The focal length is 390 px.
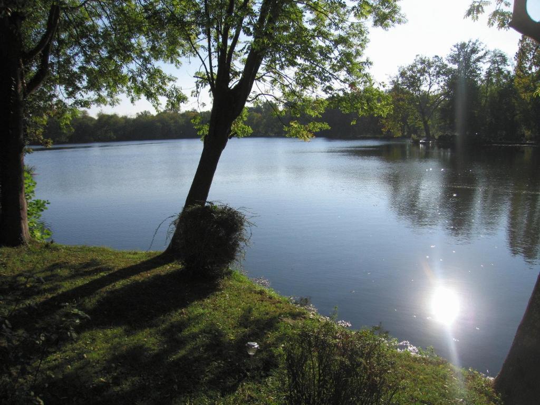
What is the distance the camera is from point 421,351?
235 inches

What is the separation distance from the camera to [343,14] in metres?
9.62

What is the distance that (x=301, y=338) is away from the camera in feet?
10.8

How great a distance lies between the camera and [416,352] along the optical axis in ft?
20.7

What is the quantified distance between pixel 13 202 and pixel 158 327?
4.87 meters

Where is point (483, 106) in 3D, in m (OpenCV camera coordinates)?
(30.33, -13.61, 55.66)

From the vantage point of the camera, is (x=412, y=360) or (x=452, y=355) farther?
(x=452, y=355)

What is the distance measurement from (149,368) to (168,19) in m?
6.68

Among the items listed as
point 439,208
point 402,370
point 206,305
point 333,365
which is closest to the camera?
point 333,365

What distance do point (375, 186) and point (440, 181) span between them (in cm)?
457

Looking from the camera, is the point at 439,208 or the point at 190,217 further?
the point at 439,208

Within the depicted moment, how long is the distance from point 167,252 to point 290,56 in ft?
16.0

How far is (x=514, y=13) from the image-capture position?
467cm

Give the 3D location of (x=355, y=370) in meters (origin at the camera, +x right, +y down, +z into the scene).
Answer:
(0.61, 1.20, 2.79)

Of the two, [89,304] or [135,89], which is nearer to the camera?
[89,304]

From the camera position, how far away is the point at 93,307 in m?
5.37

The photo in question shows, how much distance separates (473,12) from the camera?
606 cm

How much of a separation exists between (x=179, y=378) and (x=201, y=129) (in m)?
7.91

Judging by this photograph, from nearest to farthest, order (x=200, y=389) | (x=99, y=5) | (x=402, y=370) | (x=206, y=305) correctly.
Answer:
(x=200, y=389) < (x=402, y=370) < (x=206, y=305) < (x=99, y=5)

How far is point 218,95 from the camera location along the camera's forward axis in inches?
331

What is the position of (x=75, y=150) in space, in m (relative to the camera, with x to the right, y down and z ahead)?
(-30.43, -8.13, 61.28)

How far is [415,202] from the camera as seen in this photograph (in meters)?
18.5

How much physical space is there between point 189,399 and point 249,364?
2.94ft
